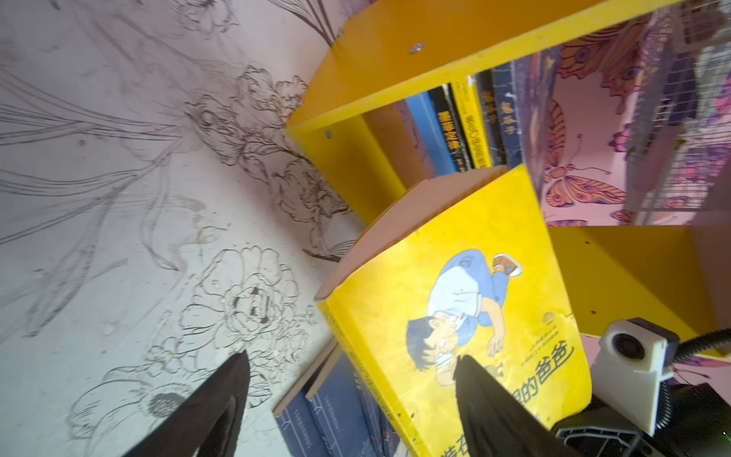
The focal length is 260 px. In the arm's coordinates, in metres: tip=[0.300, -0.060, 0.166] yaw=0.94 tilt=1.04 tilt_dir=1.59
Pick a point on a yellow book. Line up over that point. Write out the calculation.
Yellow book: at (445, 284)
Going straight down, the gripper lands at: (173, 310)
Error right in the picture ≈ 0.064 m
Error up in the picture ≈ 0.023 m
Picture right, in the arm's axes = (cos(yaw), sin(yaw)) = (cos(0.94), sin(0.94)) = (0.590, 0.808)
Picture up, in the arm's axes = (-sin(yaw), cos(yaw)) = (-0.808, 0.590)
Move = error right × picture right + error up × picture up = 0.064 × (0.590, 0.808) + 0.023 × (-0.808, 0.590) = (0.019, 0.065) m
Target = tip + move = (0.300, -0.060) + (0.019, 0.065) = (0.319, 0.005) m
Length of the move = √(0.019² + 0.065²) = 0.068 m
Lined up already (within 0.02 m)? 0.068 ≥ 0.02, so no
